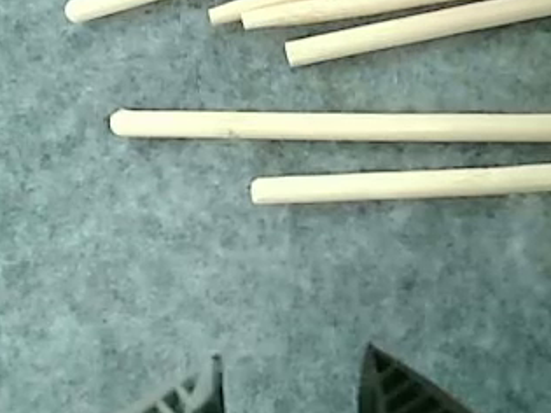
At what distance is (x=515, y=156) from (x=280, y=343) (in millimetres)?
63

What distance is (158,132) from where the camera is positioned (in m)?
0.178

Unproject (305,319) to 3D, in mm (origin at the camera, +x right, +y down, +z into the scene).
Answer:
(6, 23, 161)

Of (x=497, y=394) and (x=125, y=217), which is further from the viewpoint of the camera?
(x=125, y=217)

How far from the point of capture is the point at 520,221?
0.524 ft

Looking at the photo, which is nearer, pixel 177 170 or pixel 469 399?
pixel 469 399

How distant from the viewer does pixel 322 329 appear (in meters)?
0.160

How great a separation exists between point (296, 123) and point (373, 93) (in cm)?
1.8

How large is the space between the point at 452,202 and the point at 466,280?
17mm

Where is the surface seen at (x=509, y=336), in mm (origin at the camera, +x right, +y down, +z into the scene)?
(46, 26, 153)

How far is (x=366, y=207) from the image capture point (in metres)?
0.166

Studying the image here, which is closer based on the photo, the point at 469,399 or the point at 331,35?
the point at 469,399

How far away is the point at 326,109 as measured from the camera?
0.175m

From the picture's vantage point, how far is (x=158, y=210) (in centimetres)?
17.5

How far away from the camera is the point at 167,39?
0.188 meters

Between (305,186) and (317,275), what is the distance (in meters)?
0.019

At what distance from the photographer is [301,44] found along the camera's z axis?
0.580 ft

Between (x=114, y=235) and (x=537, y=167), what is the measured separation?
91mm

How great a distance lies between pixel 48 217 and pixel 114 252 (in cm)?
1.8

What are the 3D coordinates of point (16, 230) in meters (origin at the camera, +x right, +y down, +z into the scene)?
(-0.058, 0.005, 0.179)

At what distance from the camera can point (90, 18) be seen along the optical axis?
19.2 cm
